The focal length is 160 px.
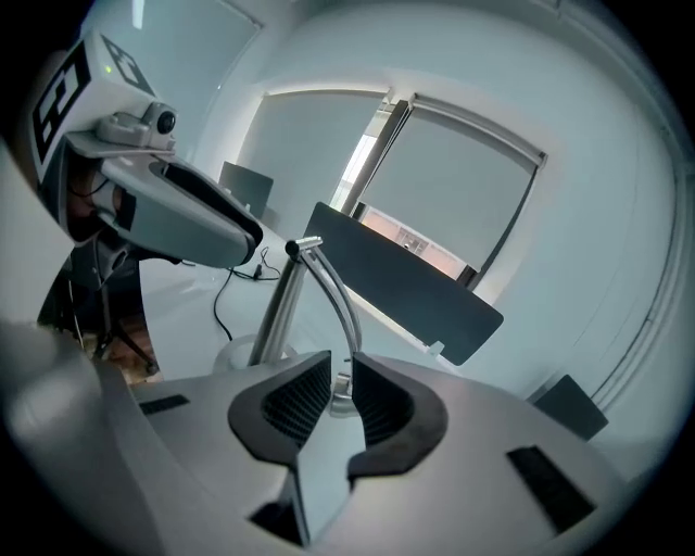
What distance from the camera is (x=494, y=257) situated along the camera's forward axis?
61.0 cm

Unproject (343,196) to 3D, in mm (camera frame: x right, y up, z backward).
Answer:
(-15, 451, -892)

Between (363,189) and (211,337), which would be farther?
(363,189)

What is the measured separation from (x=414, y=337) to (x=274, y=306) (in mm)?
555

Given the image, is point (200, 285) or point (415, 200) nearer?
point (200, 285)

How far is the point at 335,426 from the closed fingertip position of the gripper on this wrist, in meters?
0.24

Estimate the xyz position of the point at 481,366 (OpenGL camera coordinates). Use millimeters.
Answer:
(554, -379, -505)

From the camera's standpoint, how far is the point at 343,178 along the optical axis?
84.3 cm

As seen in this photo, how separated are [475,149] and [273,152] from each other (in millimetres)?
1300

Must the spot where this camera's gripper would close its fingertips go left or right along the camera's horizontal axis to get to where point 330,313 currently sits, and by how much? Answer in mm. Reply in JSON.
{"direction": "left", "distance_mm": 40}

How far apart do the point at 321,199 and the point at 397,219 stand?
0.45 meters

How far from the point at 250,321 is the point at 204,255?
30.9 cm

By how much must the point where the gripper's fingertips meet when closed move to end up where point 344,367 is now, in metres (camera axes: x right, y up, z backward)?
(0.004, -0.156, -0.232)

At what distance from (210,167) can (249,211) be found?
959 mm

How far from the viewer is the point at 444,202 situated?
0.67m

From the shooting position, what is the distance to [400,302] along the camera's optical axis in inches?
21.71

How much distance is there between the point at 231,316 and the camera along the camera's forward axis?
0.31 m

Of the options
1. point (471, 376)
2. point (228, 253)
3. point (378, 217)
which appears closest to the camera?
point (228, 253)

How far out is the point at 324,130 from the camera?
2.669 ft

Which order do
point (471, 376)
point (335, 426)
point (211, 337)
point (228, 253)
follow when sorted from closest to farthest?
point (228, 253) → point (335, 426) → point (211, 337) → point (471, 376)

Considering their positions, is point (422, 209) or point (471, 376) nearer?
point (471, 376)

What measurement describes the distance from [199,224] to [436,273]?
0.55 m

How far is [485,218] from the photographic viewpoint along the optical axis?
596mm

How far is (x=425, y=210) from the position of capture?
710 mm

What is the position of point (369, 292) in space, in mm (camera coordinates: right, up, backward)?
(87, -69, -601)

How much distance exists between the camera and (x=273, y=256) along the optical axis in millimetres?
606

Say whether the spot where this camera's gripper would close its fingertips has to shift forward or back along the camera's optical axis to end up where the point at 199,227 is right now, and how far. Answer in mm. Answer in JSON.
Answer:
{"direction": "back", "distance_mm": 45}
